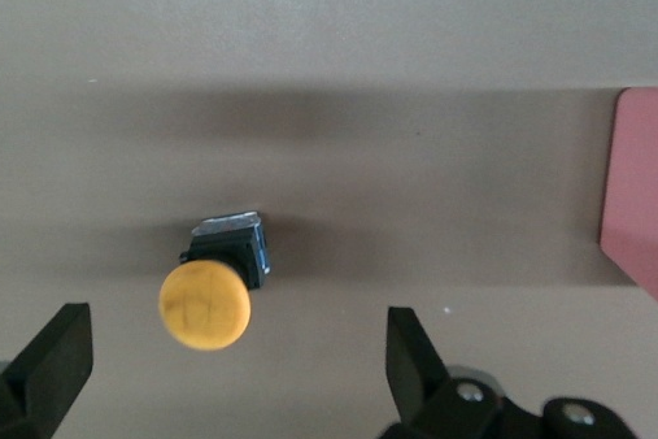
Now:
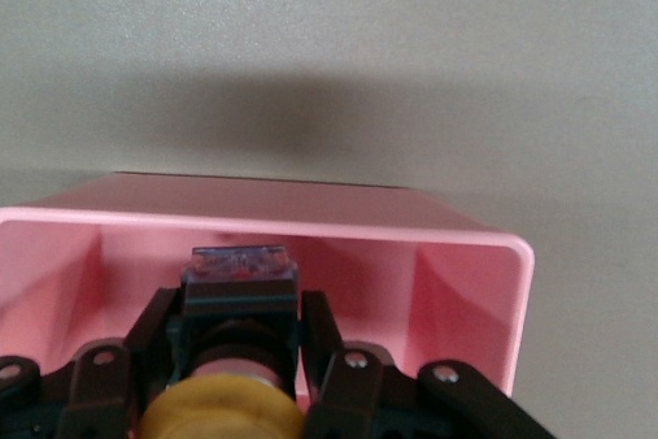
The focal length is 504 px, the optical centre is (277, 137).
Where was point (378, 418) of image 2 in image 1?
on the gripper
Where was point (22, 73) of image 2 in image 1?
[559, 12]
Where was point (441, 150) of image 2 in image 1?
out of view
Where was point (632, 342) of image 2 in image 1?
out of view
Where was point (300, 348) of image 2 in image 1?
on the gripper
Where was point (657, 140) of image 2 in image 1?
out of view
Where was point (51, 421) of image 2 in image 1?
on the gripper
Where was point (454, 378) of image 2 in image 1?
on the gripper
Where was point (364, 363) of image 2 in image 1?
on the gripper
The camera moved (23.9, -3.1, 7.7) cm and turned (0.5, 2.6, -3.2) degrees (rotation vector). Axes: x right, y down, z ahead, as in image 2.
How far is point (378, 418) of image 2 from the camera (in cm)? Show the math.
Same point in image 1: it moves with the camera, so can't triangulate
Depth ≈ 10.3 cm
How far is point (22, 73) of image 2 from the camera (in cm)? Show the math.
Same point in image 1: (559, 12)
Lens distortion: small
With the camera's turn undone = (559, 12) rotated by (-0.5, -2.6, 3.2) degrees = (535, 34)
Parallax in x = 535 - 22 = 513 px
Pixels from centre = 535 - 277 = 258 px
Depth = (focal length * move right - pixels from centre * move ahead) / parallax = (504 * 23.9 - 258 * 7.7) / 513 = (12045.6 - 1986.6) / 513 = 10059 / 513 = 19.6 cm
